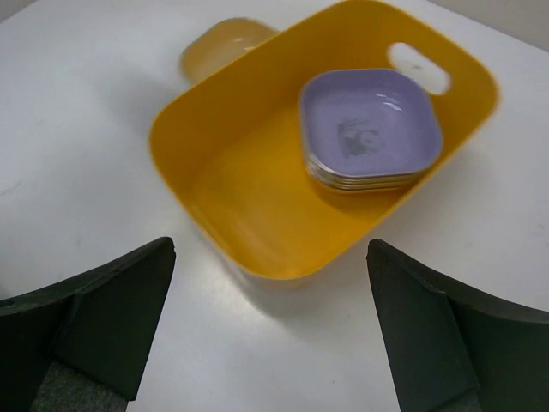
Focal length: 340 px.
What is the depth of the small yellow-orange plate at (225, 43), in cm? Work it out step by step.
Physical span: about 13.1 cm
Edges: (182, 70), (258, 21)
Span in the image = sqrt((258 - 182)^2 + (70 - 21)^2) = 90 px
Depth = focal length * physical span / span in the image = 340 * 13.1 / 90 = 49.5 cm
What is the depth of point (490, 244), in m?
0.38
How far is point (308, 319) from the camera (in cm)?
34.1
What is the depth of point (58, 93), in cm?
46.6
